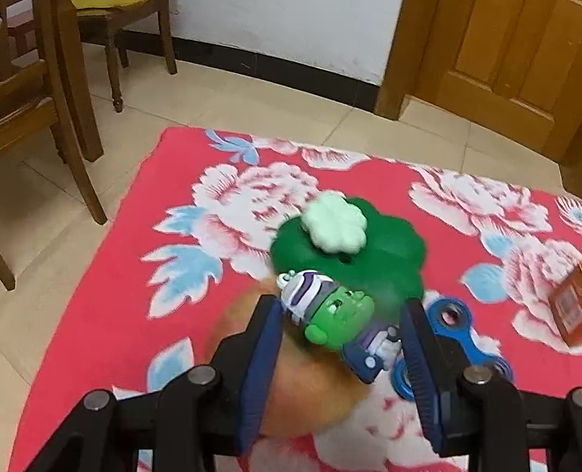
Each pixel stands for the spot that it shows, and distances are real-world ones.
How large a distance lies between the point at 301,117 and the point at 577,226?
1.229 meters

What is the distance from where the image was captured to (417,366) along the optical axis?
90 mm

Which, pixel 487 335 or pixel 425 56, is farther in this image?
pixel 425 56

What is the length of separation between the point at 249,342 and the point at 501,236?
24.0cm

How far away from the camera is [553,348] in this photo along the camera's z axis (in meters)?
0.188

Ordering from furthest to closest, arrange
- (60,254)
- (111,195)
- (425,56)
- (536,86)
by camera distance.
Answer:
(425,56) → (536,86) → (111,195) → (60,254)

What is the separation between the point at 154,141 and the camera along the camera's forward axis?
1.241m

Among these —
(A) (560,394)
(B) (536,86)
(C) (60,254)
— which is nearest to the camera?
(A) (560,394)

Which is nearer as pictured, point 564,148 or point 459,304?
point 459,304

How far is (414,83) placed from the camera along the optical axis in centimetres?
151.5

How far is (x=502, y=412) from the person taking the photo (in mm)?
60

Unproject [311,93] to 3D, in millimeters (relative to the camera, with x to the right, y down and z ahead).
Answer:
(77, -619, 1511)

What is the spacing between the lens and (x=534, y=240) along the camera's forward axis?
0.830 ft

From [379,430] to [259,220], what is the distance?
0.516ft

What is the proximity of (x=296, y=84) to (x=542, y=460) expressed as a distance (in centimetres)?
158.4

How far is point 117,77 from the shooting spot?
1.254 meters

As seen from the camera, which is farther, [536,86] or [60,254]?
[536,86]

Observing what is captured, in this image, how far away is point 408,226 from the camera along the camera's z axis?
0.226 meters

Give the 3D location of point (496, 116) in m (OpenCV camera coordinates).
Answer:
(0.908, -0.532, 1.389)

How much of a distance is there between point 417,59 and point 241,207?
1.390 m

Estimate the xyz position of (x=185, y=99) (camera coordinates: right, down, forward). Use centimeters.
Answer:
(-46.5, -57.0, 144.7)

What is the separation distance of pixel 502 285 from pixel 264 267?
162 mm

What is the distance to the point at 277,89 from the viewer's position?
60.10 inches
